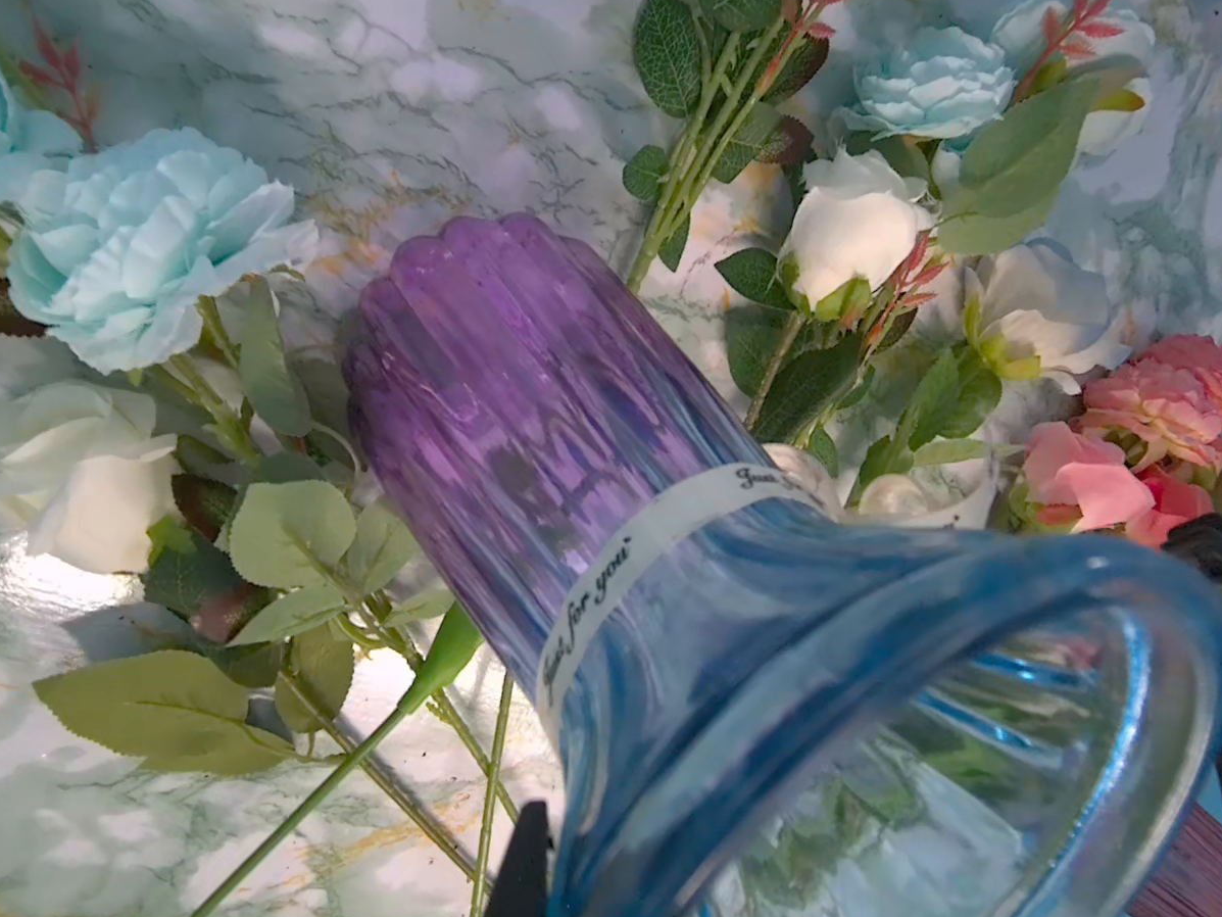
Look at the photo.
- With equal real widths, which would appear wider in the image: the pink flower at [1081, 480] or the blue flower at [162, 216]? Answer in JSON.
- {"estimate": "the blue flower"}
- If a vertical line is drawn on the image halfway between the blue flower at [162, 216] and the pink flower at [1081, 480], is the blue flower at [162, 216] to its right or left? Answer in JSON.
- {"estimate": "left"}
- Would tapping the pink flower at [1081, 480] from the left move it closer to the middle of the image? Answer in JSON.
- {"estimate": "no"}
